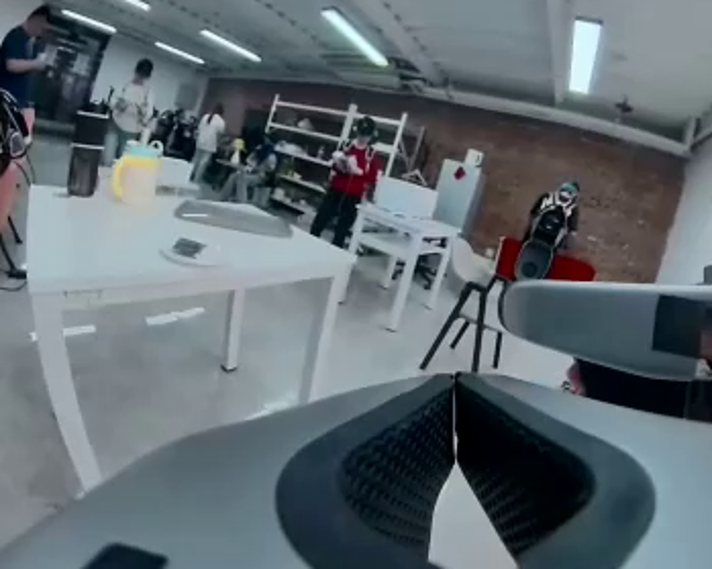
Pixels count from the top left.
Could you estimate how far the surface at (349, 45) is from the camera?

around 3.970 m

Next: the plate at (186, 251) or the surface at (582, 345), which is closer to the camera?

the surface at (582, 345)

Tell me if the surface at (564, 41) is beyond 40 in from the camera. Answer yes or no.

yes

